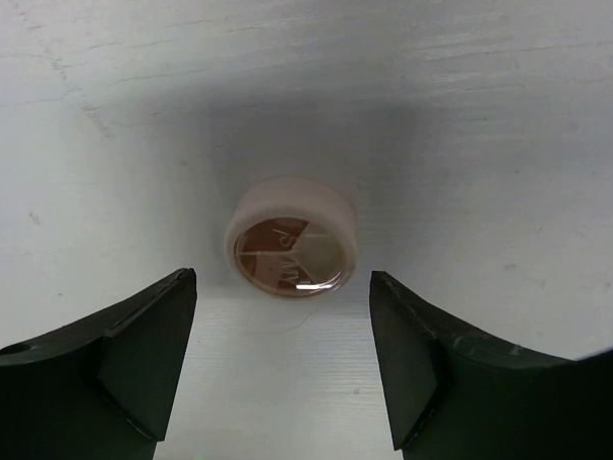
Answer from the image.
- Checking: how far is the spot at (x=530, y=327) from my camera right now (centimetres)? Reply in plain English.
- Depth: 18 cm.
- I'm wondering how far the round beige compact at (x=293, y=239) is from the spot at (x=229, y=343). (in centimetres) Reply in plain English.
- They're about 10 cm apart.
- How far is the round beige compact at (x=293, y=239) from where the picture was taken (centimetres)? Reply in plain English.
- It's 14 cm away.
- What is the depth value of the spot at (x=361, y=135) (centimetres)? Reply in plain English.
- Looks like 13 cm.
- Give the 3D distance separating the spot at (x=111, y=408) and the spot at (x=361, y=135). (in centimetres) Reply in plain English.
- Straight line: 10 cm.
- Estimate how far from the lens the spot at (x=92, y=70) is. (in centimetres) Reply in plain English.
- It's 12 cm away.
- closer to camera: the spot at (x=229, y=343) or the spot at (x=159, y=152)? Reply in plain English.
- The spot at (x=159, y=152).
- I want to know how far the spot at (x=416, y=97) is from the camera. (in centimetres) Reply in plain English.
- Around 12 cm.
